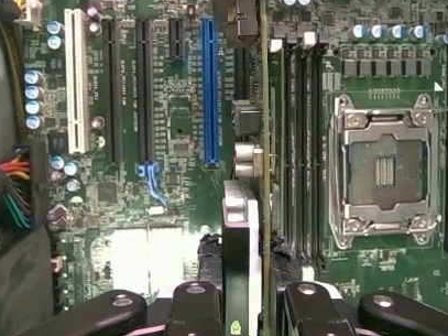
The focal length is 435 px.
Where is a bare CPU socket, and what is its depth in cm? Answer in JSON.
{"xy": [386, 173], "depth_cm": 28.9}
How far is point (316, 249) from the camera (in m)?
0.287
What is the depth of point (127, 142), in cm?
27.5
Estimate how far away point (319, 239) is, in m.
0.285
